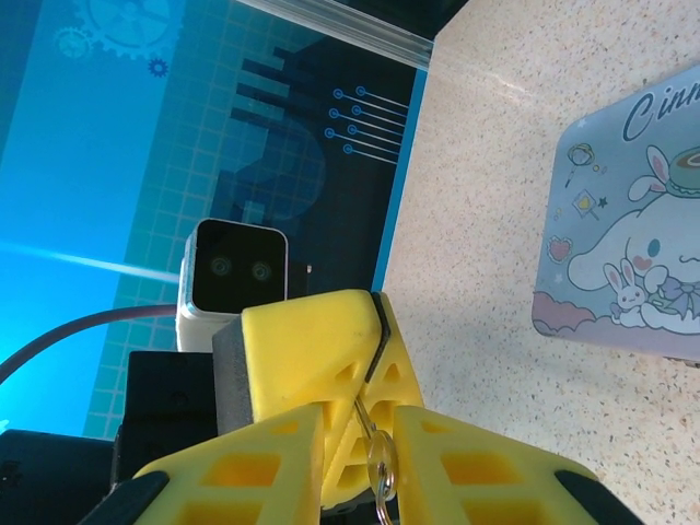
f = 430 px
[INFO] the cartoon tin seen at (614, 252) depth (from camera): 8.2 inches
[INFO] nearest pick (the surface at (513, 384), the surface at (136, 468)): the surface at (136, 468)
[INFO] estimated depth of the surface at (440, 164): 23.6 inches
[INFO] lens-to-surface at (360, 401) distance: 4.3 inches
[INFO] depth to the surface at (331, 58): 29.7 inches
[INFO] depth of the surface at (165, 357): 6.1 inches
